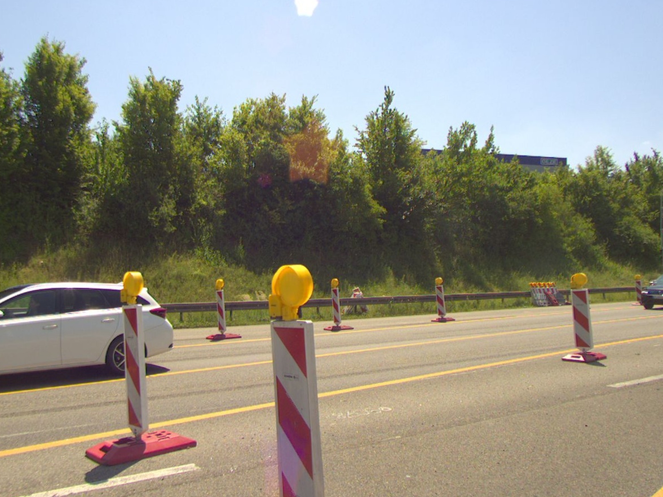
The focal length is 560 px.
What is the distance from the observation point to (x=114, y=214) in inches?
992

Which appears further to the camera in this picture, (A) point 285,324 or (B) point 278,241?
(B) point 278,241

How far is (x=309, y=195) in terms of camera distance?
2993 centimetres

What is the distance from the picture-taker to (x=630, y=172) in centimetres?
5981

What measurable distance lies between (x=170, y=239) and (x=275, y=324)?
9.60 metres

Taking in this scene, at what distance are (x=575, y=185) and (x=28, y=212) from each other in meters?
45.7

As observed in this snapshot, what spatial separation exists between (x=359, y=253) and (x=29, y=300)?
25.0 metres

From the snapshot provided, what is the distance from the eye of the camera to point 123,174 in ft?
81.4

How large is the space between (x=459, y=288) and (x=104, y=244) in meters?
19.5

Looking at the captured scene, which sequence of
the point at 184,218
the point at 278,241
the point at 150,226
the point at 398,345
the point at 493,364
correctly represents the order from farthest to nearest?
the point at 278,241, the point at 184,218, the point at 150,226, the point at 398,345, the point at 493,364

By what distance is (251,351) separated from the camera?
11591 millimetres

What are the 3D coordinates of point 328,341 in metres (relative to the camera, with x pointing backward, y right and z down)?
(-13.59, -0.10, 2.16)

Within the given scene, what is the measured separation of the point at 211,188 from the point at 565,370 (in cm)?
2294

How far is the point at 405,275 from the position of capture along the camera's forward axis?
31.4m

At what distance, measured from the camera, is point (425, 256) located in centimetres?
3525

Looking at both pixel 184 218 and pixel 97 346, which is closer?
pixel 97 346

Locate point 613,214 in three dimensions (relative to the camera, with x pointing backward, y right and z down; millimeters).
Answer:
(-51348, 23563, -2729)

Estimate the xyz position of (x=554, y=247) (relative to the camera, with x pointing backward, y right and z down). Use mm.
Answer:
(-44152, 16277, -67)

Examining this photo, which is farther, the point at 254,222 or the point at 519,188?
the point at 519,188

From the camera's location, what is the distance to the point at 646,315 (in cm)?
2176

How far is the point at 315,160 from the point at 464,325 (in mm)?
16421

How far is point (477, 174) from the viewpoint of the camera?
3980 centimetres

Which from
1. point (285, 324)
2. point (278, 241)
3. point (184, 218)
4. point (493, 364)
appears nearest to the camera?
point (493, 364)
